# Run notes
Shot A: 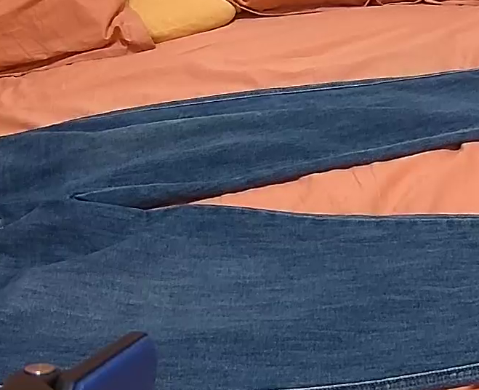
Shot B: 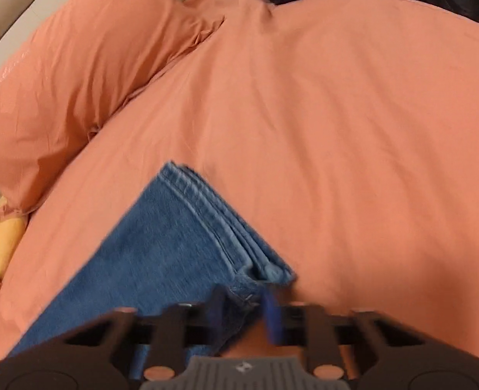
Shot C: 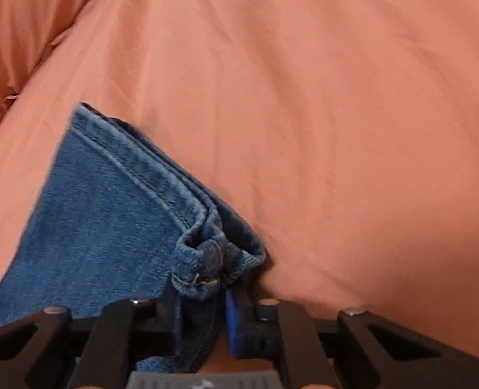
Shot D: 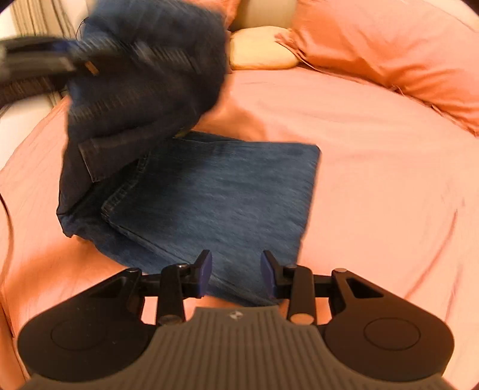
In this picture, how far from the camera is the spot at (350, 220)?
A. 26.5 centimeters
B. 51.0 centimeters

A

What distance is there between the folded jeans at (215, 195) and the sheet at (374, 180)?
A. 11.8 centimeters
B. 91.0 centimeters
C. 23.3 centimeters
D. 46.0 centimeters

C

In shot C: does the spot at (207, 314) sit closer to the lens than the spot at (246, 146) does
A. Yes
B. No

A

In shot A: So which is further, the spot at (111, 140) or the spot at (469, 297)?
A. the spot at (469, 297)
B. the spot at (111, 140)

B

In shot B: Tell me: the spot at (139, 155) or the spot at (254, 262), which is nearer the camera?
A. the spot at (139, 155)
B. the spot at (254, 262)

B

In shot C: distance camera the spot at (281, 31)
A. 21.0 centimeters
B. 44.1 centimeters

A

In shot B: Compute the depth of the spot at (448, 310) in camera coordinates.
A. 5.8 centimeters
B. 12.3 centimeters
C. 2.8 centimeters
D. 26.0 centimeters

B

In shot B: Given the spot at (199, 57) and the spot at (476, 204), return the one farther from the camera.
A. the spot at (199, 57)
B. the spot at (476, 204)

A

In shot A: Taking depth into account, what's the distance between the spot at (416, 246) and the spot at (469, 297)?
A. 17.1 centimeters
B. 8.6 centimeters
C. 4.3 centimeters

B

